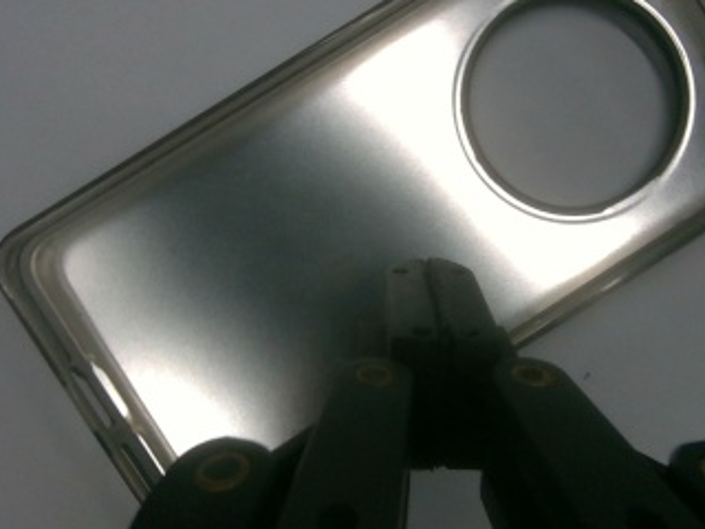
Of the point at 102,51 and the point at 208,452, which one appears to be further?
the point at 102,51

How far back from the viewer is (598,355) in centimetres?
13.2

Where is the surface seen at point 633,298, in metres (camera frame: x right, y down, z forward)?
(0.080, 0.010, 0.131)

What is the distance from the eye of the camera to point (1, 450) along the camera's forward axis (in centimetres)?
13.6

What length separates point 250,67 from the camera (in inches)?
5.19

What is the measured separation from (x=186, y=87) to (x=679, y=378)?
0.161 m

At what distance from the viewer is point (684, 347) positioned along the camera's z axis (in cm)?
13.1

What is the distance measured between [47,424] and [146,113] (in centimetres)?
9.0

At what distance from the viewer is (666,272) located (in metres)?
0.131

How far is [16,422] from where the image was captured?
136 mm

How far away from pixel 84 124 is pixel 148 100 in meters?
0.018

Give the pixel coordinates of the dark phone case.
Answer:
[355, 199]

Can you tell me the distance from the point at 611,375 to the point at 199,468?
11.8 centimetres

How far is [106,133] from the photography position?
0.133 meters

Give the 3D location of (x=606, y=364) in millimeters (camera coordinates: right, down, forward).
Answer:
(73, 29, 132)

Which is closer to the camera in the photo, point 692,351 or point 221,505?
point 221,505

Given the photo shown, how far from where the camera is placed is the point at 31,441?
136 millimetres
